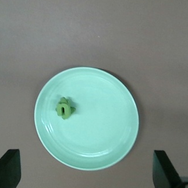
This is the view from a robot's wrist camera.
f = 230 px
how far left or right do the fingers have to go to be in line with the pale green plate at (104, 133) right: 0.017 meters
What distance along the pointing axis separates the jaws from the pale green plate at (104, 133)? 0.274 meters
